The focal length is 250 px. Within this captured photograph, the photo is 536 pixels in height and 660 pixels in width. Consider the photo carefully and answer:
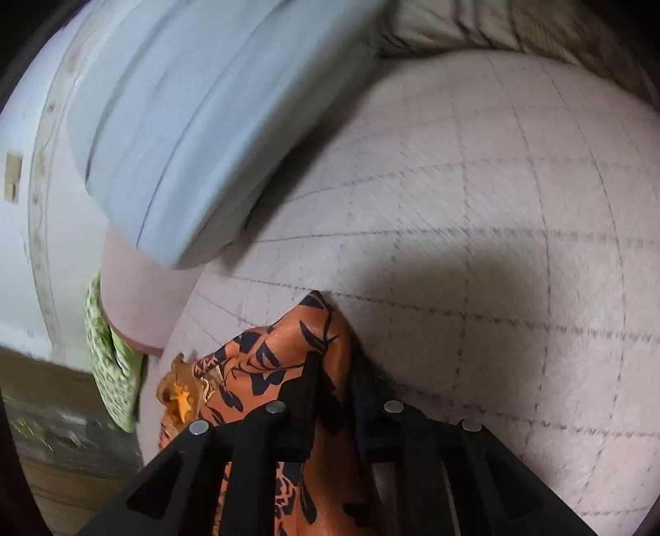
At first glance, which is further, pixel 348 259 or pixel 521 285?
pixel 348 259

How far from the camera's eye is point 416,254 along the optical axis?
0.392 ft

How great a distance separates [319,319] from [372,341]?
2.9cm

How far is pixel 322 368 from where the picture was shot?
0.109 metres

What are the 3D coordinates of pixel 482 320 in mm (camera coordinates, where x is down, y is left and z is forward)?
(15, -61, 89)

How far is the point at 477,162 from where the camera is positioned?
0.330 feet

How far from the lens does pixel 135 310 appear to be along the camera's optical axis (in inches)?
16.61

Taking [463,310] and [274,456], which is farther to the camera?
[463,310]

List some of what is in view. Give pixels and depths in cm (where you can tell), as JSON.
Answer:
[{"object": "seat", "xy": [495, 248], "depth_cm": 9.1}, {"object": "pale blue pillow", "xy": [186, 136]}]

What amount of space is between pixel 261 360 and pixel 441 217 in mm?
126

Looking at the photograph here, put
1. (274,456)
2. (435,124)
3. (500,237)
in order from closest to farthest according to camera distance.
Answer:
(274,456) < (500,237) < (435,124)

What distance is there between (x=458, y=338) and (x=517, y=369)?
30 mm

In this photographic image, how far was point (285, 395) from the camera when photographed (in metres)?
0.087

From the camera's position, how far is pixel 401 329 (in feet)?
0.379

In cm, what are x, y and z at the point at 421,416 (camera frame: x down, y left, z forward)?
(4.2, -2.9, 7.0)

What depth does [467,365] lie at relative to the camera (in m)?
0.089

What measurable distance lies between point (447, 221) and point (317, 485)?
0.423 feet

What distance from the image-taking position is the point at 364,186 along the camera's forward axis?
6.02 inches
